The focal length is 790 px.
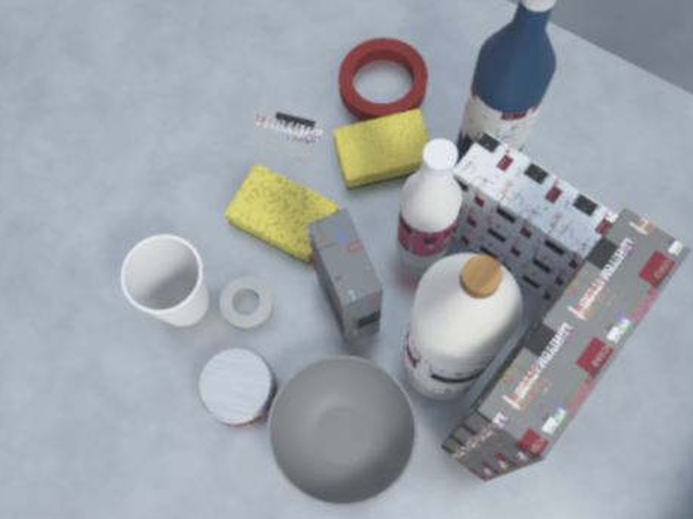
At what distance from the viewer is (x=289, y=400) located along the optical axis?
837 mm

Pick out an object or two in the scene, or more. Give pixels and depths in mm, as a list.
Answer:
- cup (166, 280): 904 mm
- sponge (380, 148): 933 mm
- bottle (458, 323): 625 mm

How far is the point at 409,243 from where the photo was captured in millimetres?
856

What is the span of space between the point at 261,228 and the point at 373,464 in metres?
0.292

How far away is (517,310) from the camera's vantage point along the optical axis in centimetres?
64.7

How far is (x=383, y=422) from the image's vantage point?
0.850m

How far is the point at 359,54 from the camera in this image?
0.983 metres

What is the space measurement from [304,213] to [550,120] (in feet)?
1.061

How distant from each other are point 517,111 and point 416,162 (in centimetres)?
15.4

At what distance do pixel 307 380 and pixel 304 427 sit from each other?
5.3cm

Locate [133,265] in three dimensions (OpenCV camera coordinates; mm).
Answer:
(-227, 6, 830)

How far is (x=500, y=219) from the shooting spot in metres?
0.810

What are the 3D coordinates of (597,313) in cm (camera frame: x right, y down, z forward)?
(18.8, 4.1, 60.1)

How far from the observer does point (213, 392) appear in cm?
83.8

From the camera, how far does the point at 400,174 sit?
3.096 feet
